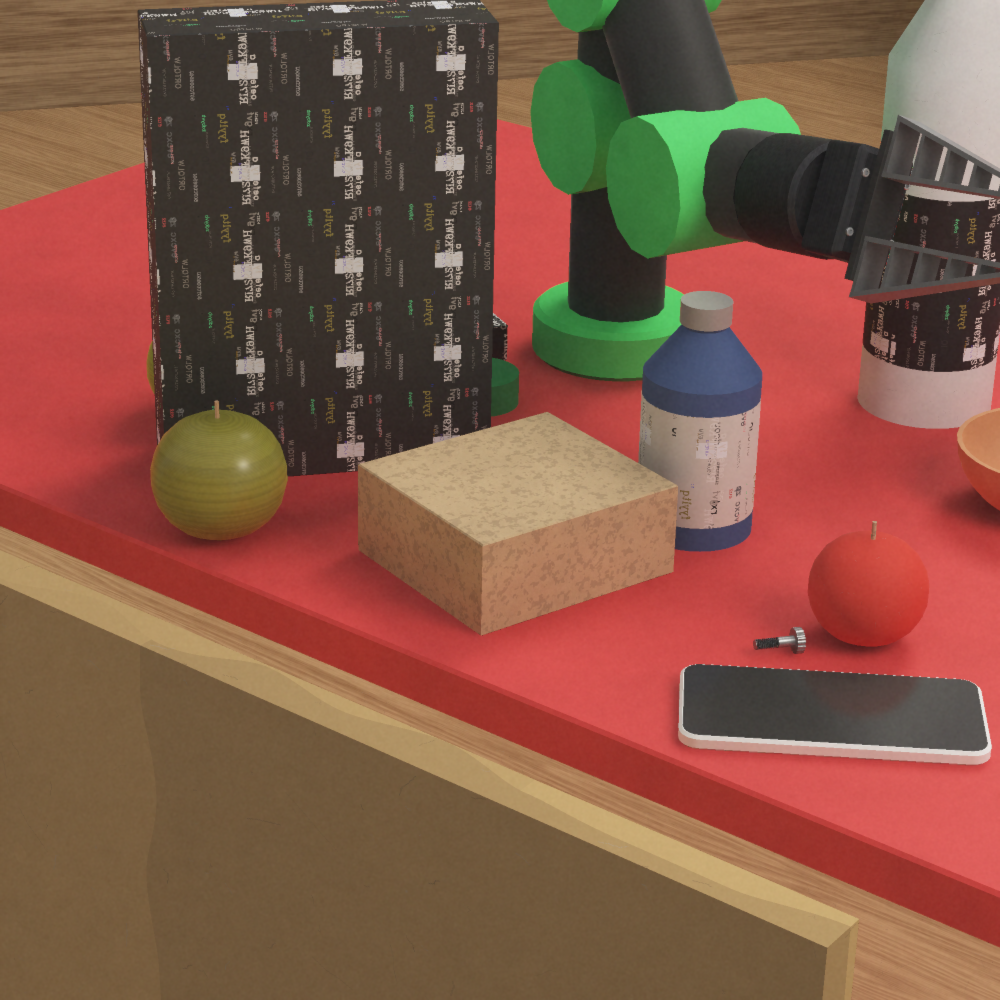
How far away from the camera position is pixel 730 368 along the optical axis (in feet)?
4.58

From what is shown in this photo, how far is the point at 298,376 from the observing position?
58.50 inches

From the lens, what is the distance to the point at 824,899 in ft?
7.33

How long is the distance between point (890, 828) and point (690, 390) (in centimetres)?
31.7

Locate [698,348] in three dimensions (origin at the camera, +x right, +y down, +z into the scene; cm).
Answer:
(11.3, -8.6, 139.6)

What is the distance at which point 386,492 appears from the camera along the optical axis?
138.3cm

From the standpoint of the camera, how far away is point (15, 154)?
4.12 m

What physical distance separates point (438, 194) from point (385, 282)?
6.2 centimetres

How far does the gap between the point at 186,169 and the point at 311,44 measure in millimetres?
102

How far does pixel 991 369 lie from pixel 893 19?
3293 mm

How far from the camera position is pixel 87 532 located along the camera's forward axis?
4.781 feet

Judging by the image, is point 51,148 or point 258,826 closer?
point 258,826

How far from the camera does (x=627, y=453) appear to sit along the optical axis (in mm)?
1555

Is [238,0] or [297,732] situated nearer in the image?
[297,732]

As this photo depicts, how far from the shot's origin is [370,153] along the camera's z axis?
4.707 ft

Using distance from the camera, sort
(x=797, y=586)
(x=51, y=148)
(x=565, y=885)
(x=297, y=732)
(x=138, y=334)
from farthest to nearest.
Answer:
(x=51, y=148), (x=138, y=334), (x=797, y=586), (x=297, y=732), (x=565, y=885)

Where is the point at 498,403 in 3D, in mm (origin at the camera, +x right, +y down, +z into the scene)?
(-1, -63, 1600)
